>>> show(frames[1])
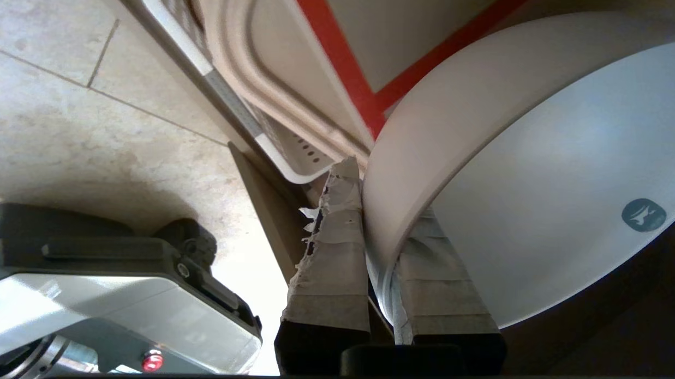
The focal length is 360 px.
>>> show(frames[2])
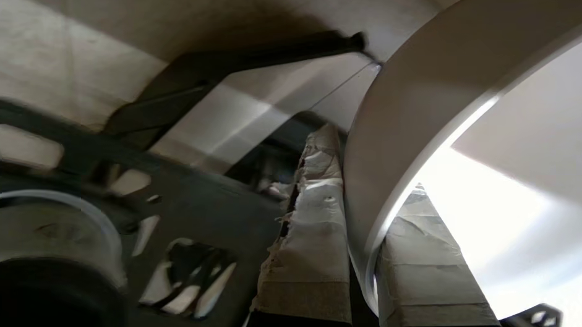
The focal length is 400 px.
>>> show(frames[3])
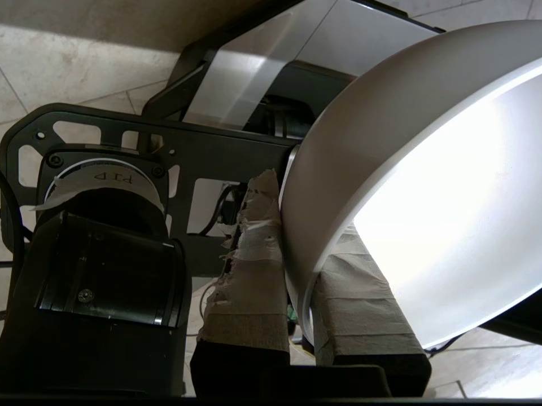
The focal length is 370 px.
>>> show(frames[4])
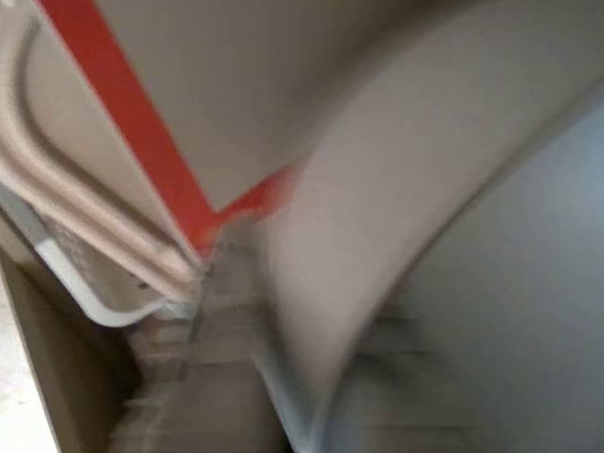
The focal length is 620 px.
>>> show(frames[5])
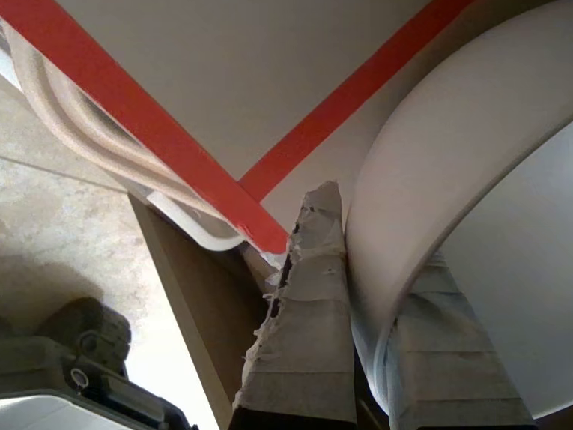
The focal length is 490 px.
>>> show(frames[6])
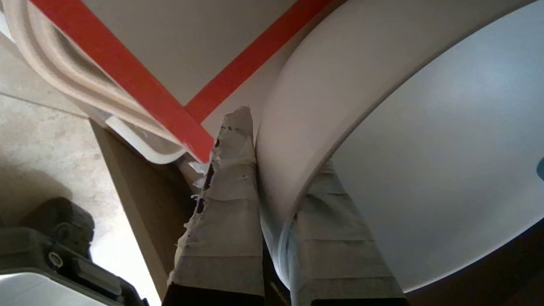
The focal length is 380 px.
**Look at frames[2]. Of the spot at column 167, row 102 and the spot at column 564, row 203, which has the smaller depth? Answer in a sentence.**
It's the spot at column 564, row 203.

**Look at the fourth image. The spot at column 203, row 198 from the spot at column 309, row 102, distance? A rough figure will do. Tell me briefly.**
Straight line: 33 millimeters.

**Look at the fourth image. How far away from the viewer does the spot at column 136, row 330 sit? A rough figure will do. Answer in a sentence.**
It's about 542 millimeters away.

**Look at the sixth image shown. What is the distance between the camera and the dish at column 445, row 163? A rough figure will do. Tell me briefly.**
209 millimeters or so.

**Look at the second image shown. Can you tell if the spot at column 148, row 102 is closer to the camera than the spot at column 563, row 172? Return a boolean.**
false

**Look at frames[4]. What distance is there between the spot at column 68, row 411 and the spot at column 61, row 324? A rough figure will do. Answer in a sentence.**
That's roughly 160 millimeters.

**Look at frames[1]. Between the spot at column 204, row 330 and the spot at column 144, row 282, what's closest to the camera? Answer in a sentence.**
The spot at column 144, row 282 is closer.

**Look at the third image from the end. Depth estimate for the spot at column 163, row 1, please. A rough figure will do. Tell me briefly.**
About 121 millimeters.

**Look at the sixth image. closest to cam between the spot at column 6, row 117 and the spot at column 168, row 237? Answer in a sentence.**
The spot at column 168, row 237 is nearer.

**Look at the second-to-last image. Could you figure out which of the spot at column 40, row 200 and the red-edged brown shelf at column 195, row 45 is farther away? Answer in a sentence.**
The spot at column 40, row 200 is more distant.

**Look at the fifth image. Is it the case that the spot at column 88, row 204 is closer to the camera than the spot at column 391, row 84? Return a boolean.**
false

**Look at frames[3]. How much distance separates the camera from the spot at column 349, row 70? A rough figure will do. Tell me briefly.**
Roughly 532 millimeters from the viewpoint.

